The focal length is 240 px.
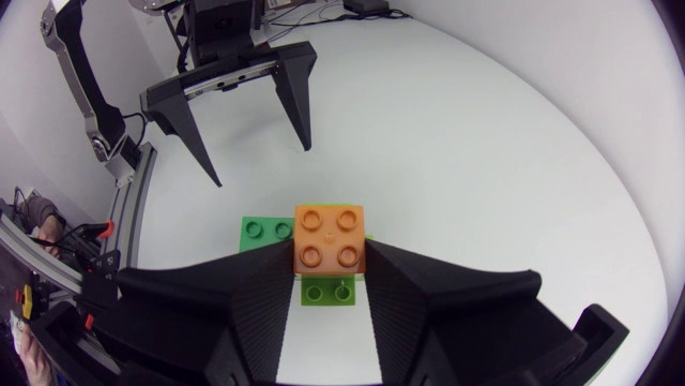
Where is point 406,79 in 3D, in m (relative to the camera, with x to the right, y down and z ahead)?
(0.149, -0.206, 0.455)

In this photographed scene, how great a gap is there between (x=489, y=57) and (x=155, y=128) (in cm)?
94.6

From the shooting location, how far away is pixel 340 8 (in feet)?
3.12

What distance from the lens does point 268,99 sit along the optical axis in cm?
48.9

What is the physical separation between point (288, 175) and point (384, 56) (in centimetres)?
40.1

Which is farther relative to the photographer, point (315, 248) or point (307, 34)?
point (307, 34)

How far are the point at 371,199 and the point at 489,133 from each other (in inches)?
9.11

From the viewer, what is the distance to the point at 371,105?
0.41 meters

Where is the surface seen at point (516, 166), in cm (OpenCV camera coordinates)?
(26.9, -2.0, 28.5)

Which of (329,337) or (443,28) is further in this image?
(443,28)

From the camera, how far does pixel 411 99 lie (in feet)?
1.35

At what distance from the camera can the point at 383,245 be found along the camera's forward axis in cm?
9.4

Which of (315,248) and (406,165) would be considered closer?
(315,248)

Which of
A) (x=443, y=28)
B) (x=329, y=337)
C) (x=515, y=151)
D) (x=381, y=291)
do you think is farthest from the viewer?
(x=443, y=28)

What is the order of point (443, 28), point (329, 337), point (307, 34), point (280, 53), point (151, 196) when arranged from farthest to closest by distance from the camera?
1. point (307, 34)
2. point (443, 28)
3. point (151, 196)
4. point (329, 337)
5. point (280, 53)

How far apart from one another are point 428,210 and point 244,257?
0.25 metres

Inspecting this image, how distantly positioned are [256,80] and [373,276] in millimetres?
592

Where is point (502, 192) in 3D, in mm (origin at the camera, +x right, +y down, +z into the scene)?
(224, 16, 267)

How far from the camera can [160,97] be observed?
0.14 meters

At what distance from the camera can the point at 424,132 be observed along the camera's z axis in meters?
0.35

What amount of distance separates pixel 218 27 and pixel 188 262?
287 millimetres

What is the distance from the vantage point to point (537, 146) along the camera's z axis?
30.0 cm

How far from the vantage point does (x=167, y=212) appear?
0.34 m
